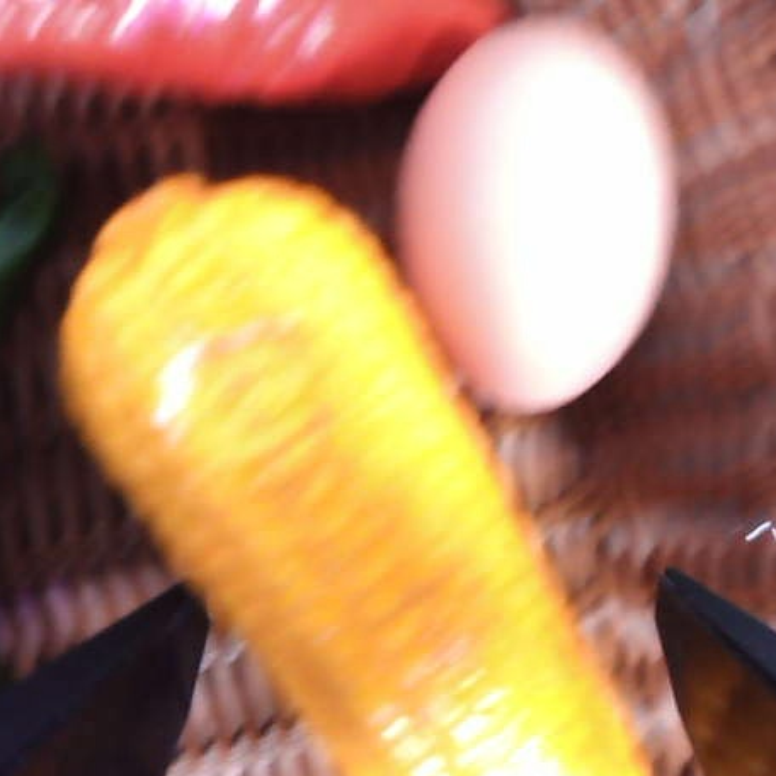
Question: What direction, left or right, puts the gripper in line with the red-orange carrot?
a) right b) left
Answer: b

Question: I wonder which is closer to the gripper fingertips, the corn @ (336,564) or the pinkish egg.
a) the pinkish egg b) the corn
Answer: b

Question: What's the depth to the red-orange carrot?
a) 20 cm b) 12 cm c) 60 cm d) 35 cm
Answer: b

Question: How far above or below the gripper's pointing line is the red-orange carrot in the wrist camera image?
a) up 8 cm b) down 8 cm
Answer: a

